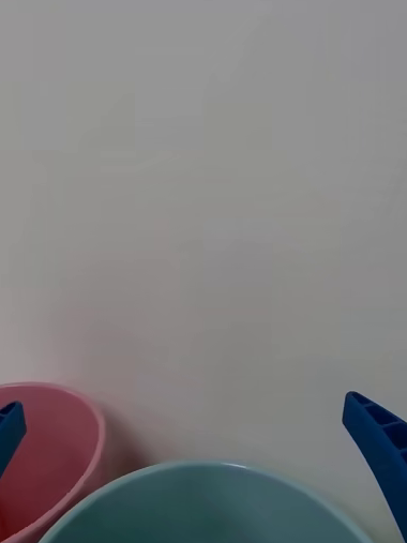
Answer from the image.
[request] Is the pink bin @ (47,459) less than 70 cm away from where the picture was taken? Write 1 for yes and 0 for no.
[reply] 1
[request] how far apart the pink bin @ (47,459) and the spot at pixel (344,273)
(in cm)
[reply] 28.2
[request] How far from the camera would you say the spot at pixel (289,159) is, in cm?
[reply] 20.3
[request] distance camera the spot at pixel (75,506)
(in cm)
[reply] 21.5
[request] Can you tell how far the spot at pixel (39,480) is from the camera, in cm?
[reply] 33.8
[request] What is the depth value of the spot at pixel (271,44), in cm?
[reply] 19.6
